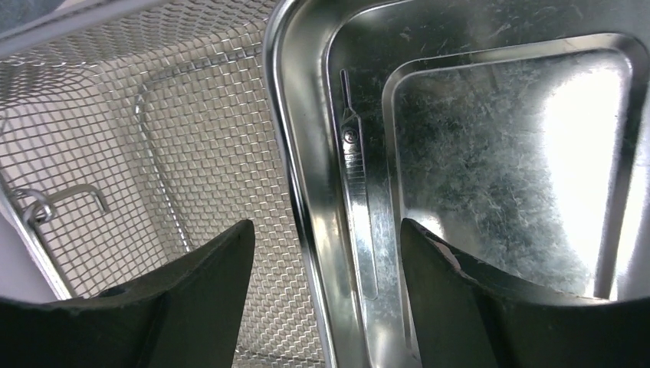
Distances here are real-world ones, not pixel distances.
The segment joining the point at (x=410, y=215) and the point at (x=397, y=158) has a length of 1.2 inches.
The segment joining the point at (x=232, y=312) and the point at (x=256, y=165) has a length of 3.5 inches.
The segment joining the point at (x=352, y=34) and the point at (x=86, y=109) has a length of 6.1 inches.
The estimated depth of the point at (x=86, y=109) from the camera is 7.4 inches.
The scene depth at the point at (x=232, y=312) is 4.5 inches.
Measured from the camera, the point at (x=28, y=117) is 6.4 inches away.
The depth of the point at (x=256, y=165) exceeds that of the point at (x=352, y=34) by 1.7 inches.
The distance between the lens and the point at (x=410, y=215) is 6.5 inches.
